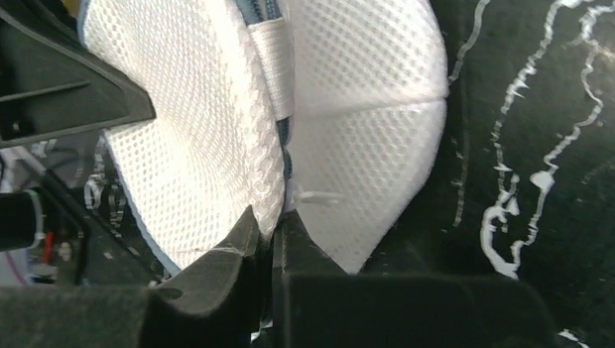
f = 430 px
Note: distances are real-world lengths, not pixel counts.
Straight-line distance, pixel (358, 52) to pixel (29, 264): 0.52 m.
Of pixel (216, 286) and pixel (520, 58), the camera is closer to pixel (216, 286).
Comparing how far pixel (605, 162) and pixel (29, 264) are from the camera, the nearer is pixel (605, 162).
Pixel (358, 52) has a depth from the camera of 0.17 m.
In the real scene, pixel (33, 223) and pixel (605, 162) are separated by 0.49 m, point to point.
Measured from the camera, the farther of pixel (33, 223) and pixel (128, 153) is pixel (33, 223).
